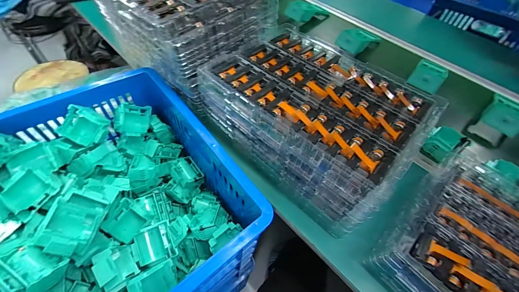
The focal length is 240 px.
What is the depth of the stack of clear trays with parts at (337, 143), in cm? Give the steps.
Endpoints: (201, 66), (394, 190)
True size ≈ 46.6 cm
Size in the image = √((394 - 201)² + (190 - 66)²) = 229 px
Distance from the camera = focal length × true size / size in the image = 240 × 46.6 / 229 = 48.8 cm
